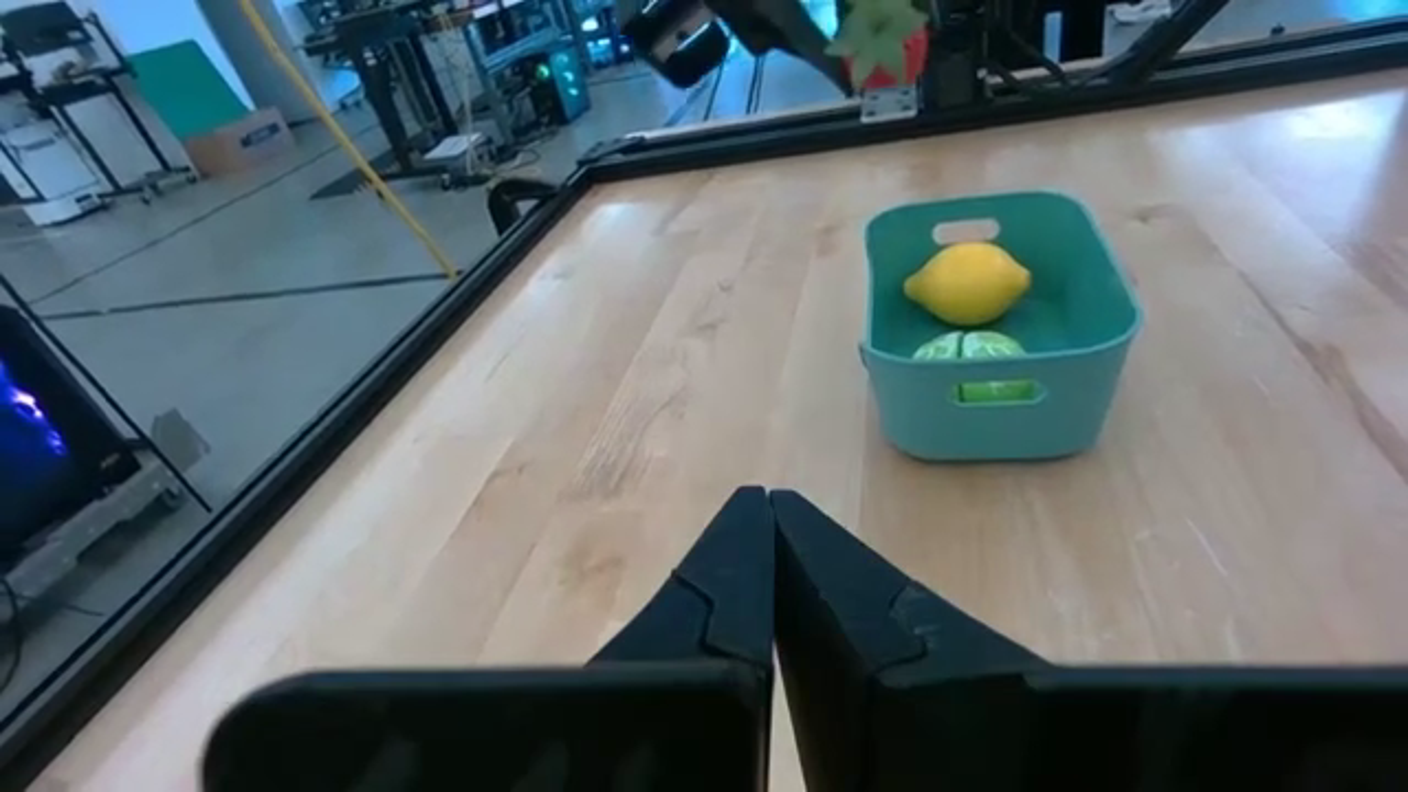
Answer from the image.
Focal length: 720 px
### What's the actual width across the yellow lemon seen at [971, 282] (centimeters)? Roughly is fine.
About 4cm.

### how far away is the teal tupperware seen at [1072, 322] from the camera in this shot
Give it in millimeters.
About 337mm.

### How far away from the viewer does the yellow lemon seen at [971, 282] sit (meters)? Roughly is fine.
About 0.35m.

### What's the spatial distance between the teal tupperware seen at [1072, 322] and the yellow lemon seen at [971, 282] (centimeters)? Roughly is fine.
About 5cm.

